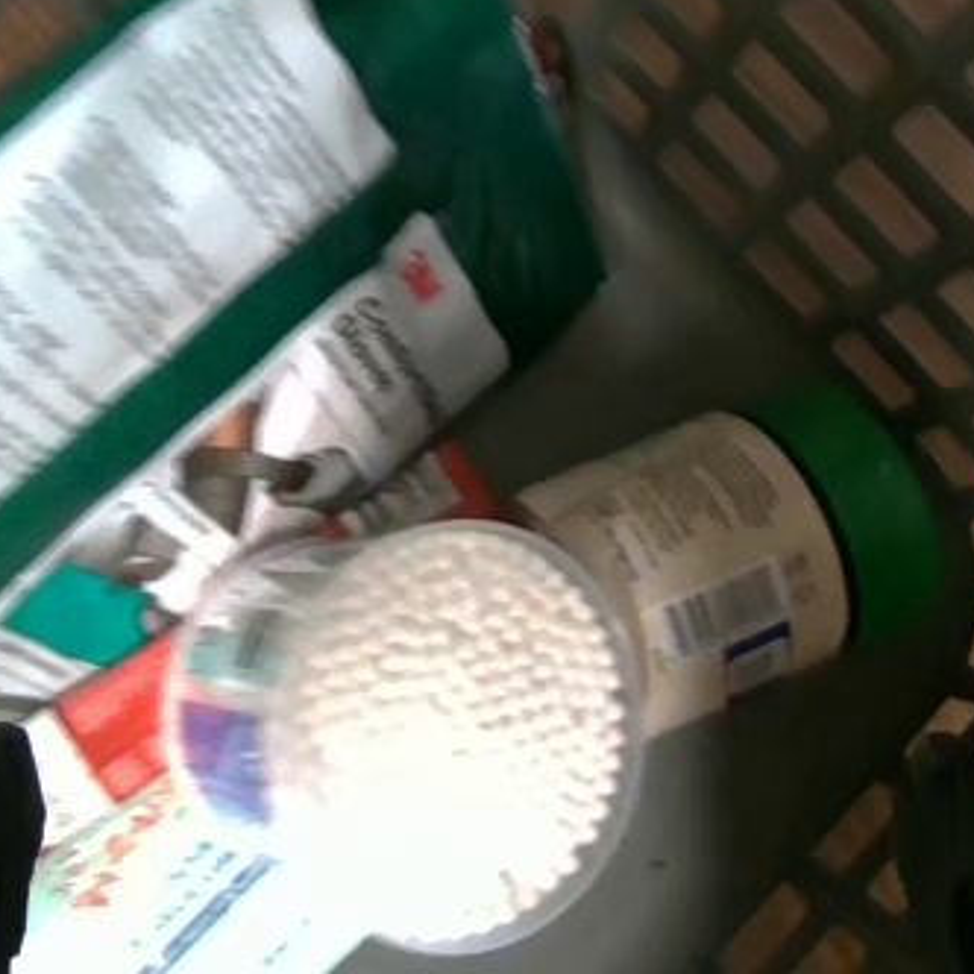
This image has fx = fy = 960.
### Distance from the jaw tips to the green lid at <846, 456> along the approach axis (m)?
0.127

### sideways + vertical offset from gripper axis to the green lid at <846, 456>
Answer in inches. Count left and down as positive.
-3.6, 1.1

